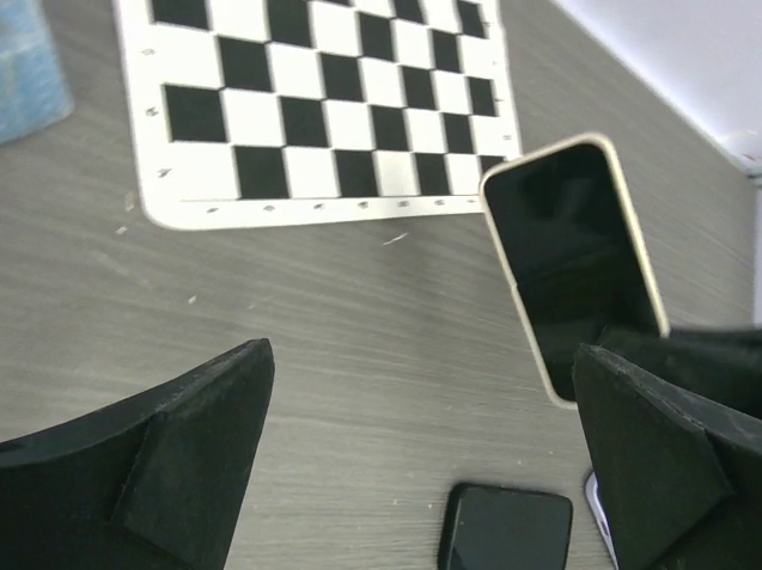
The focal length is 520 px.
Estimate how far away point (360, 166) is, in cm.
39.7
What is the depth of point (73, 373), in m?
0.278
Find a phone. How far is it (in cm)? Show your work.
Pixel: (562, 221)
Opposite edges: (513, 293), (644, 248)
Span in pixels = √((644 − 513)² + (293 − 248)²) = 139 px
Actual span ≈ 7.5 cm
Depth = focal length × actual span / span in pixels = 520 × 7.5 / 139 = 28.1 cm
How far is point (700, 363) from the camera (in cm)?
26.5
